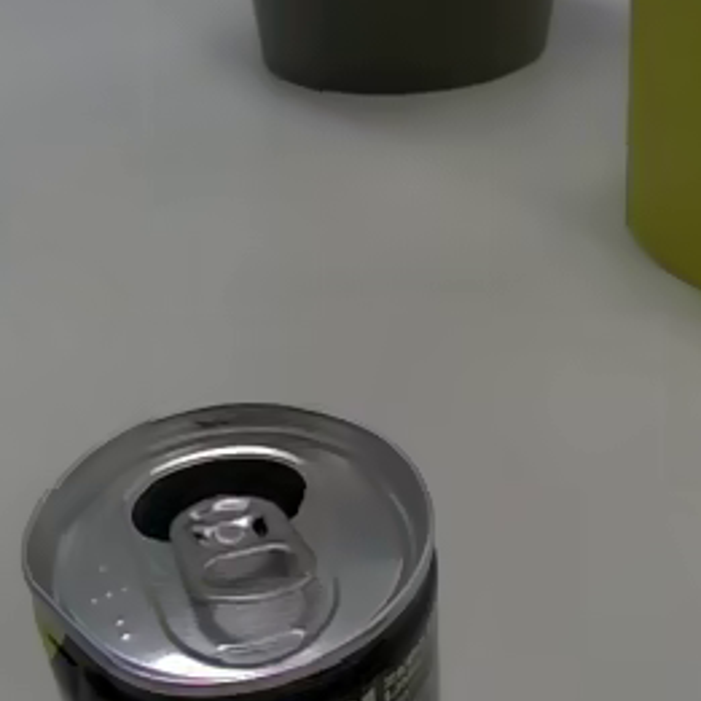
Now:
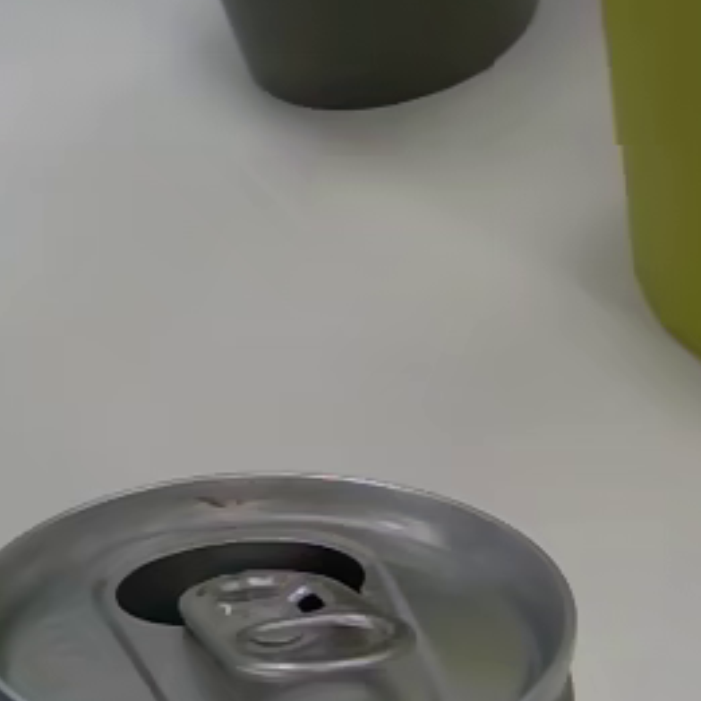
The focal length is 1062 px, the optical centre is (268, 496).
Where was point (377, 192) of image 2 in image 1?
[383, 151]
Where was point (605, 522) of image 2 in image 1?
[589, 397]
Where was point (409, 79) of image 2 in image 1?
[427, 74]
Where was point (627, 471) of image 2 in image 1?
[614, 362]
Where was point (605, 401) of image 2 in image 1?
[596, 310]
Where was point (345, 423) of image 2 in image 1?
[324, 303]
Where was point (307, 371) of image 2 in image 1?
[291, 265]
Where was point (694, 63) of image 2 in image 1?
out of view
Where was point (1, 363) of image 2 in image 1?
out of view
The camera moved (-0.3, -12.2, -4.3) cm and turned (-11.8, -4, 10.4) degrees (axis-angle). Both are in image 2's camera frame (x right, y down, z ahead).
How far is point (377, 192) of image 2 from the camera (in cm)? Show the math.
In image 1: (383, 151)
Lens distortion: small
Corrected for the turn = (383, 151) rotated by (11.8, 4, -10.4) degrees = (381, -140)
Parallax in y = -140 − 192 = -332 px
Pixels from centre = -140 − 496 = -636 px
Depth = (focal length × move down − pixels from centre × move ahead) ÷ parallax = (1062 × (-12.2) − (-636) × (-4.3)) ÷ (-332) = (-12956.4 − 2734.8) ÷ (-332) = -15691.2 ÷ (-332) = 47.3 cm
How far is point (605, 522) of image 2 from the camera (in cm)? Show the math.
In image 1: (589, 397)
Lens distortion: small
Corrected for the turn = (589, 397) rotated by (11.8, 4, -10.4) degrees = (644, 96)
Parallax in y = 96 − 522 = -426 px
Pixels from centre = 96 − 496 = -400 px
Depth = (focal length × move down − pixels from centre × move ahead) ÷ parallax = (1062 × (-12.2) − (-400) × (-4.3)) ÷ (-426) = (-12956.4 − 1720) ÷ (-426) = -14676.4 ÷ (-426) = 34.5 cm
